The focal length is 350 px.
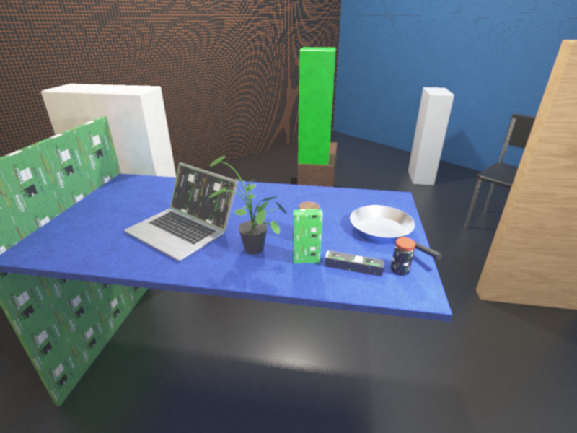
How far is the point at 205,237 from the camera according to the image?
1.28 metres

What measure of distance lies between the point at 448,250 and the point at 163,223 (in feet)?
6.78

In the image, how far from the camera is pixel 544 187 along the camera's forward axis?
173.4 cm

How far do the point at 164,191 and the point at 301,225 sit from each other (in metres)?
0.84

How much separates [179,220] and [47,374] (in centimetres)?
86.6

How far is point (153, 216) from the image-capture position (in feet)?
4.75

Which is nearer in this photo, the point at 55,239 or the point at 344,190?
the point at 55,239

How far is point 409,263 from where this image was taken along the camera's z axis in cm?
109.0

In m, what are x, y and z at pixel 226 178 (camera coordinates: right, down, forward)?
(-0.232, -0.142, 1.318)

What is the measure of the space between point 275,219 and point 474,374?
1231 mm

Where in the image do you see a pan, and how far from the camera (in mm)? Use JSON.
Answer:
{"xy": [386, 226], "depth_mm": 1372}

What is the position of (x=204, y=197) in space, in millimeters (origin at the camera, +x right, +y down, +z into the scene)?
(-330, -75, 1376)

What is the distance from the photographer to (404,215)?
1.38 m

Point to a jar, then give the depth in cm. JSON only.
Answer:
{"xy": [402, 256], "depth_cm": 107.7}

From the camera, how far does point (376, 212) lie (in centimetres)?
143.2

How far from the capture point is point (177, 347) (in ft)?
5.97

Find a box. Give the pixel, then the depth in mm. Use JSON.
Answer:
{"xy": [354, 263], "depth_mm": 1117}

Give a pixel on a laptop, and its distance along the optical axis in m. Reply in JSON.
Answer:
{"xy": [189, 214], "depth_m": 1.419}

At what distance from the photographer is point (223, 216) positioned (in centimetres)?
132.2

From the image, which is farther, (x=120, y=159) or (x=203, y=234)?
(x=120, y=159)

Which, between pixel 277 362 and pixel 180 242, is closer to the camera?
pixel 180 242
